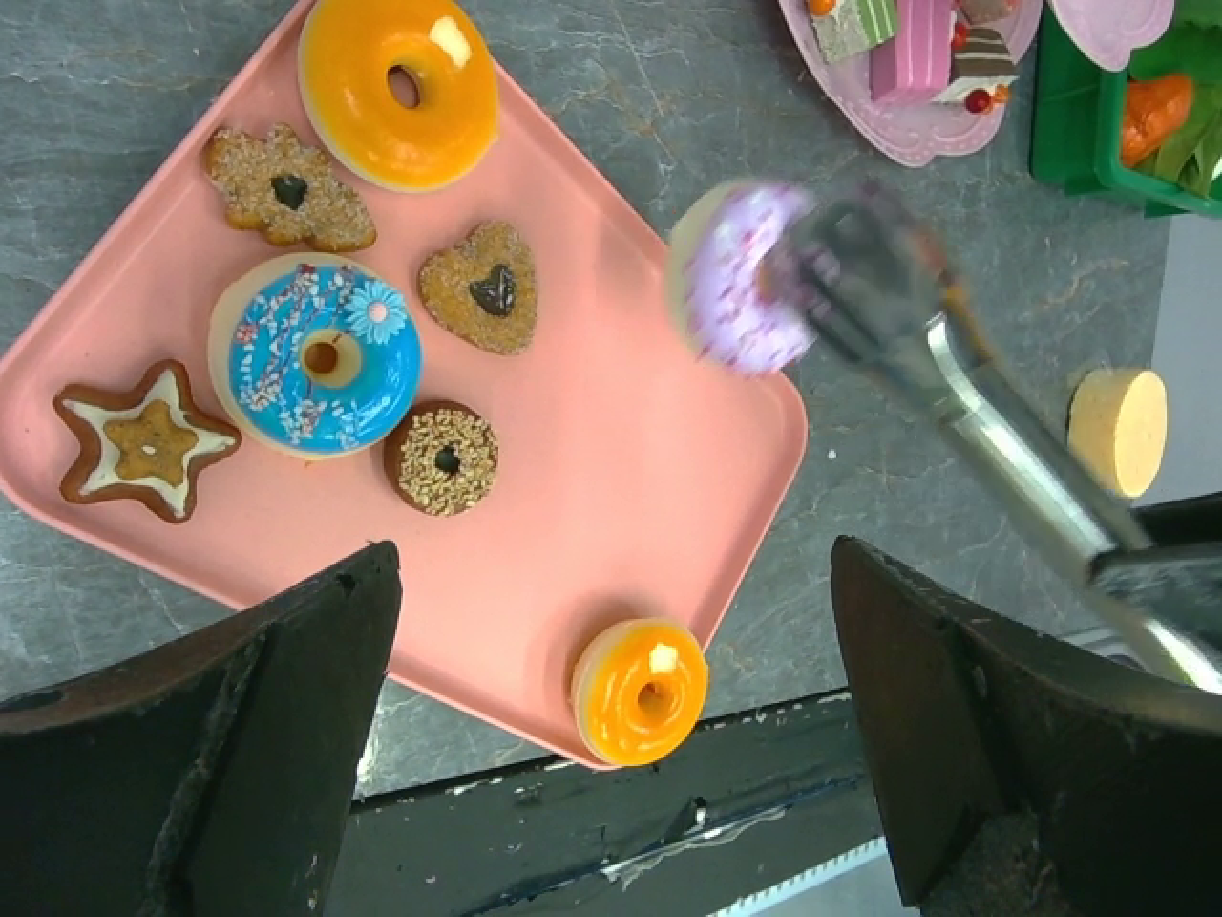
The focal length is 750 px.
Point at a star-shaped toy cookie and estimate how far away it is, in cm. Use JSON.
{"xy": [146, 438], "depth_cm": 22.9}
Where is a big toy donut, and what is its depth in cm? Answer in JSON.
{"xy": [358, 42], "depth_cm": 23.7}
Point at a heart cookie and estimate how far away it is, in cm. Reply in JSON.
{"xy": [478, 285], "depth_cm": 29.2}
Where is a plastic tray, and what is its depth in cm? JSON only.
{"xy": [652, 459], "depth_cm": 36.7}
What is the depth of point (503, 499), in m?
0.321
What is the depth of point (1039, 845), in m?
0.073
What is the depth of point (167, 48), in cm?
23.7
